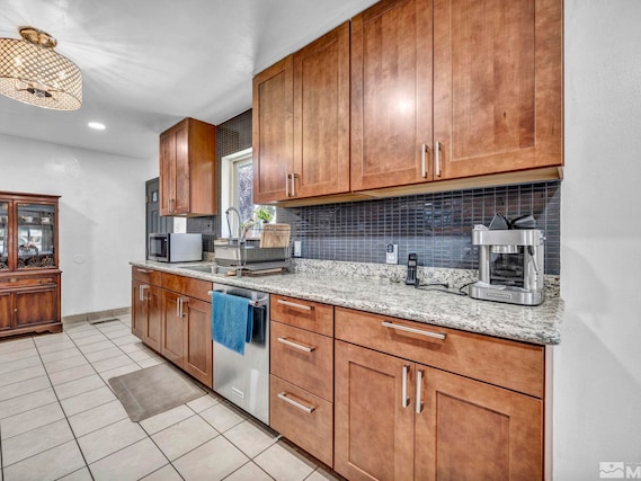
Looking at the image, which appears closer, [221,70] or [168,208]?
[221,70]

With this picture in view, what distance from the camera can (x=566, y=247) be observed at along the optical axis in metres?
1.38

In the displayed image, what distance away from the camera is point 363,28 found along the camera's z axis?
1.70m

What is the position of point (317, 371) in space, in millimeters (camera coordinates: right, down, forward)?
(-22, 656, 1501)

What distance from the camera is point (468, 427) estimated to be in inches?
41.6

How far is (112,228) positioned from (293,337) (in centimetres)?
431

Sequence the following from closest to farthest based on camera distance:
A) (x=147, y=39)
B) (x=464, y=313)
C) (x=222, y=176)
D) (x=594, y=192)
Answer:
(x=464, y=313), (x=594, y=192), (x=147, y=39), (x=222, y=176)

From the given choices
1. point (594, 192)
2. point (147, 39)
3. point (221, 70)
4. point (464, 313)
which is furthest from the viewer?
point (221, 70)

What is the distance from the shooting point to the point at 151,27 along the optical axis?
5.91ft

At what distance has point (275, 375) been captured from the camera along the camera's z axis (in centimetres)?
171

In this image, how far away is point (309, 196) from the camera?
1.99 m

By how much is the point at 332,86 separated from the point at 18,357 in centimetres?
393

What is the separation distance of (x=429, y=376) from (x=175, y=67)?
8.59 ft

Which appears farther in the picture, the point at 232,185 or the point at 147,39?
the point at 232,185

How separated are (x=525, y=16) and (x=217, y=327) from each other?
2250mm

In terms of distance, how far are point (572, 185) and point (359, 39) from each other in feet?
4.30

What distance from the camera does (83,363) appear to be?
2811mm

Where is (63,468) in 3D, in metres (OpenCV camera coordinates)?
(-1.35, 1.20, 1.51)

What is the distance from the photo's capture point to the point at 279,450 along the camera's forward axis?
169 cm

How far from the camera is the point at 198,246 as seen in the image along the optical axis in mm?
3498

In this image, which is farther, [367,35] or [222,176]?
[222,176]

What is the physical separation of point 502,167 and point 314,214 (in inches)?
55.7

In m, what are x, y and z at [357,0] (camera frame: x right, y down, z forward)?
(0.20, -1.31, 1.65)
